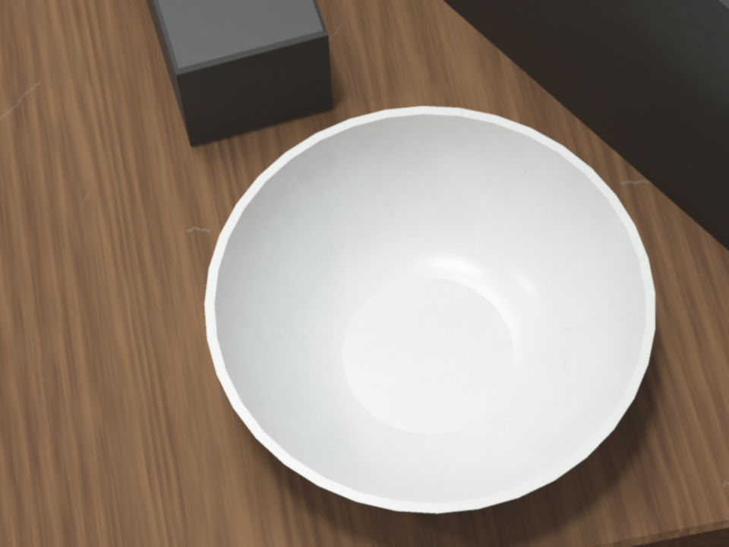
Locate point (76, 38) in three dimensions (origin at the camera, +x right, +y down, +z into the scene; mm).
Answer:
(-107, -87, 691)

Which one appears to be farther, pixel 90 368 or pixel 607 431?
pixel 90 368

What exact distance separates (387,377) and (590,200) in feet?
0.29

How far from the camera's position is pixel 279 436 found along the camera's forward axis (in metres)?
0.58

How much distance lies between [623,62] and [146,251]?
177mm

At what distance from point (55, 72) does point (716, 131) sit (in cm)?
24.4

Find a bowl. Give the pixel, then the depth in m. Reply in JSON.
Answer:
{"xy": [430, 309], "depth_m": 0.634}

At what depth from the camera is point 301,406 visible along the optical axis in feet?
2.00

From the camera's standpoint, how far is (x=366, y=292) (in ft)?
2.09

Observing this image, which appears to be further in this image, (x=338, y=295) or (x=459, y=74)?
(x=459, y=74)

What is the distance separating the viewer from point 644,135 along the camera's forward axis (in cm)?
64.1

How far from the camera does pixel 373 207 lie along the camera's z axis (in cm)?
63.7

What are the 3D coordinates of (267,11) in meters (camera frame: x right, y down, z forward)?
(-0.033, -0.089, 0.635)

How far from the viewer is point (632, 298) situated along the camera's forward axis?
1.958 feet

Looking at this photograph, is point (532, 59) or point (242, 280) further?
point (532, 59)

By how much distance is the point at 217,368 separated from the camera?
0.58 metres

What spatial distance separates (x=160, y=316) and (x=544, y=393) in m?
0.13

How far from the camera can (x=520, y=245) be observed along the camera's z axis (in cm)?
63.4
